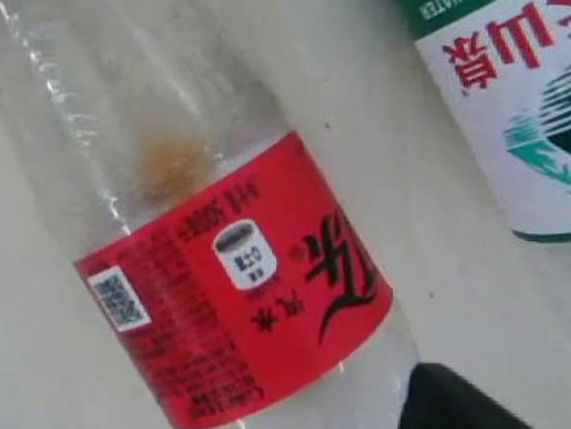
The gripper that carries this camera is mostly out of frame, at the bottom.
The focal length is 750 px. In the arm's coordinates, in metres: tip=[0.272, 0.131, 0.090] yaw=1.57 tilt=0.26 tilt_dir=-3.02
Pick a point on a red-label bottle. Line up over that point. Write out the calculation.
Red-label bottle: at (229, 280)
Spot straight below the gripper: (178, 349)
Error right in the picture: about 0.011 m
Error up in the picture: about 0.016 m
Picture right, in the arm's axes = (cos(yaw), sin(yaw)) = (cos(1.57), sin(1.57)) = (0.001, 1.000)
Picture up, in the arm's axes = (-sin(yaw), cos(yaw)) = (-1.000, 0.001)
Move = error right * picture right + error up * picture up = 0.011 * (0.001, 1.000) + 0.016 * (-1.000, 0.001) = (-0.016, 0.011) m
Target = tip + move = (0.272, 0.131) + (-0.016, 0.011) = (0.256, 0.142) m
Length of the move = sqrt((-0.016)^2 + 0.011^2) = 0.019 m
Lined up already (within 0.02 m)? 0.019 < 0.02, so yes
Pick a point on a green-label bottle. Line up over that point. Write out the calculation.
Green-label bottle: at (519, 82)
Spot straight below the gripper: (178, 349)
Error right in the picture: about 0.070 m
Error up in the picture: about 0.057 m
Picture right, in the arm's axes = (cos(yaw), sin(yaw)) = (cos(1.57), sin(1.57)) = (0.001, 1.000)
Picture up, in the arm's axes = (-sin(yaw), cos(yaw)) = (-1.000, 0.001)
Move = error right * picture right + error up * picture up = 0.070 * (0.001, 1.000) + 0.057 * (-1.000, 0.001) = (-0.057, 0.070) m
Target = tip + move = (0.272, 0.131) + (-0.057, 0.070) = (0.215, 0.201) m
Length of the move = sqrt((-0.057)^2 + 0.070^2) = 0.090 m
Lined up already (within 0.02 m)? 0.090 >= 0.02, so no
